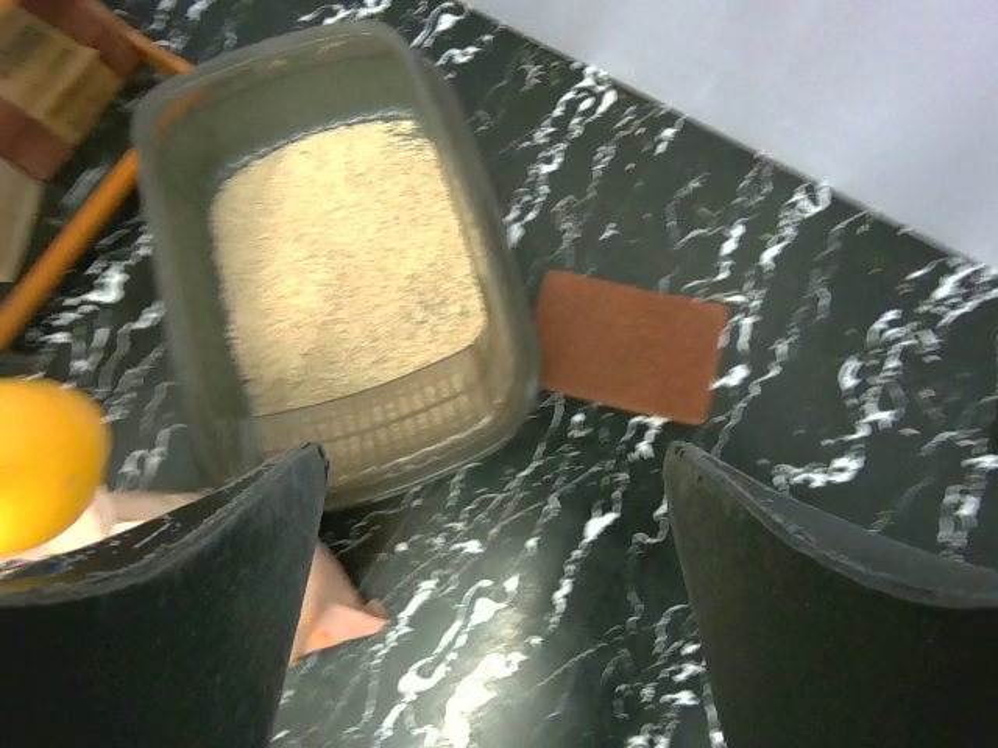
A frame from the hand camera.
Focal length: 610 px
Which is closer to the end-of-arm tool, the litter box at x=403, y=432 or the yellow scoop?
The yellow scoop.
